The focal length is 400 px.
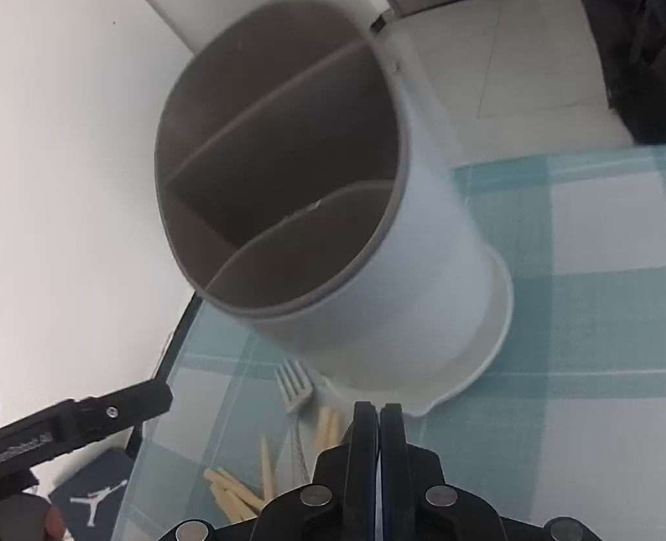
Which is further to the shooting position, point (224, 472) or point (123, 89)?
point (123, 89)

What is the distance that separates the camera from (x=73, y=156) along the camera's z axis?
89.6 cm

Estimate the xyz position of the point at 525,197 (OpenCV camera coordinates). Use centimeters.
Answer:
(12.4, -5.1, 23.9)

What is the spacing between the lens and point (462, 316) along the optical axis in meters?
0.159

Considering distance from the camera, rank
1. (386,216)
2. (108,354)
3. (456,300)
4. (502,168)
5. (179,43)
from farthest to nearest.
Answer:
(179,43)
(108,354)
(502,168)
(456,300)
(386,216)

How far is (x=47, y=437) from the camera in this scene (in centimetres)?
12.6

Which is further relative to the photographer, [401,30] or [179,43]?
[401,30]

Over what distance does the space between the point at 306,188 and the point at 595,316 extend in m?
0.150

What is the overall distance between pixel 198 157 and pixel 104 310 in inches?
39.18

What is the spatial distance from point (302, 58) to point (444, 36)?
1.875 m

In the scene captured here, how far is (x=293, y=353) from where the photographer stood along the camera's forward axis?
15.7 cm

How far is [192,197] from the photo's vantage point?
170 mm

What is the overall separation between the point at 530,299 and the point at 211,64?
200 mm

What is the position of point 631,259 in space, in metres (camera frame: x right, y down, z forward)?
(0.155, -0.010, 0.169)

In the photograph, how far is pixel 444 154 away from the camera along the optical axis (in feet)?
3.404

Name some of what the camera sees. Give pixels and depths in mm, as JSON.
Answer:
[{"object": "white holder", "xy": [368, 276], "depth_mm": 122}]

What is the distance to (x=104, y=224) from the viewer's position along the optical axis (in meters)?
0.975

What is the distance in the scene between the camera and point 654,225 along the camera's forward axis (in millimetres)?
170
